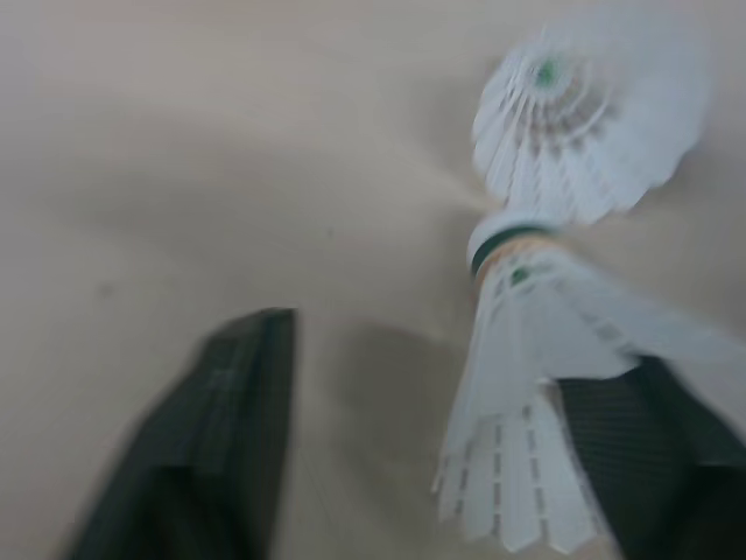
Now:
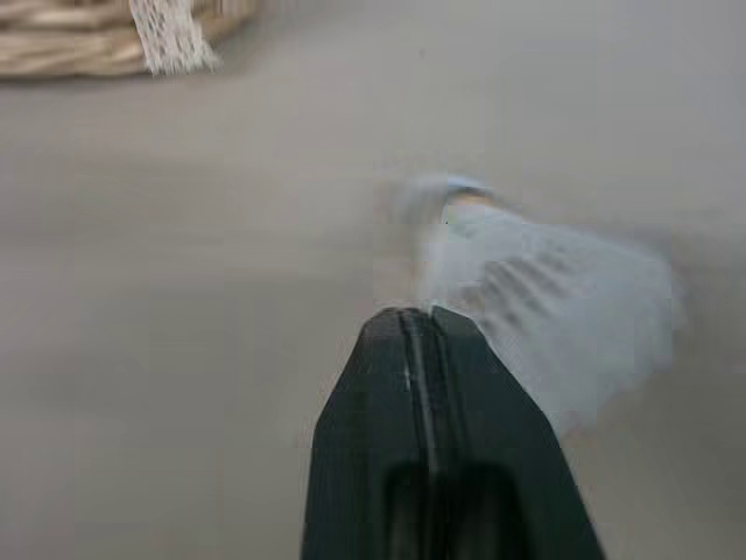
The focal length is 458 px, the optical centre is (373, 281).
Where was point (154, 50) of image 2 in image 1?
out of view
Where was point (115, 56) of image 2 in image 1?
out of view
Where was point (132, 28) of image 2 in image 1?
out of view
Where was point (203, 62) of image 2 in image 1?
out of view
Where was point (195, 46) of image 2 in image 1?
out of view
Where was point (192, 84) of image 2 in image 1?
out of view
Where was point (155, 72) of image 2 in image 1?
out of view
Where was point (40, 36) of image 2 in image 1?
out of view
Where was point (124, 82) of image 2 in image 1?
out of view
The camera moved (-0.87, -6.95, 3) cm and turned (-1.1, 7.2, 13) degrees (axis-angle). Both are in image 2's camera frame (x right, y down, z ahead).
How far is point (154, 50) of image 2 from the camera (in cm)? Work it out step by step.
Same point in image 1: out of view, so can't triangulate
Estimated depth: about 22.0 cm
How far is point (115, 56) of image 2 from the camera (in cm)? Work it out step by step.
Same point in image 1: out of view, so can't triangulate
Estimated depth: about 21.6 cm
